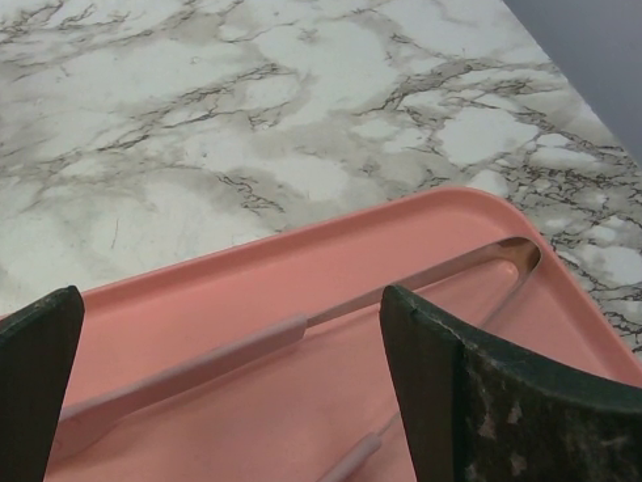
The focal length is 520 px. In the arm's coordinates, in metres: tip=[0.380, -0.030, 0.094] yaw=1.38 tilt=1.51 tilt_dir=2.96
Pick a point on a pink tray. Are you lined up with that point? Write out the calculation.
Pink tray: pixel (205, 465)
Spot straight below the gripper: (243, 392)
Gap right in the image ≈ -0.015 m
Gap up in the image ≈ -0.028 m
Image right, in the arm's axes = (cos(yaw), sin(yaw)) = (cos(1.38), sin(1.38)) = (0.190, 0.982)
Image up, in the arm's axes = (-sin(yaw), cos(yaw)) = (-0.982, 0.190)
Move = gap right × image right + gap up × image up = -0.015 × (0.190, 0.982) + (-0.028) × (-0.982, 0.190) = (0.025, -0.020) m
Goal = tip + move = (0.380, -0.030) + (0.025, -0.020) = (0.405, -0.050) m
Distance to move = √(0.025² + (-0.020)²) = 0.032 m
Lined up (within 0.02 m)? 0.032 ≥ 0.02, so no
